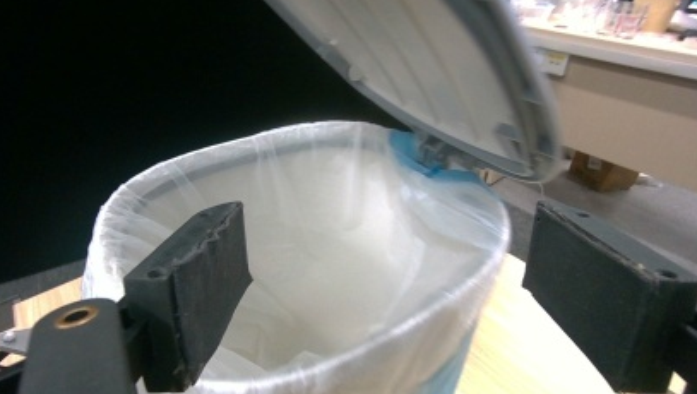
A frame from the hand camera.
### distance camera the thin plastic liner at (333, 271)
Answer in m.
0.348 m.

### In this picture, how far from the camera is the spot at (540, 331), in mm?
419 mm.

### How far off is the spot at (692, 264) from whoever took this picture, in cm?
135.7 cm.

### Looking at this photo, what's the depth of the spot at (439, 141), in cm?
24.7 cm.

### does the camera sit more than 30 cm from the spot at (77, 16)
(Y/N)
Y.

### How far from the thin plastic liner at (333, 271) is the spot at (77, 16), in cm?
72.6 cm.

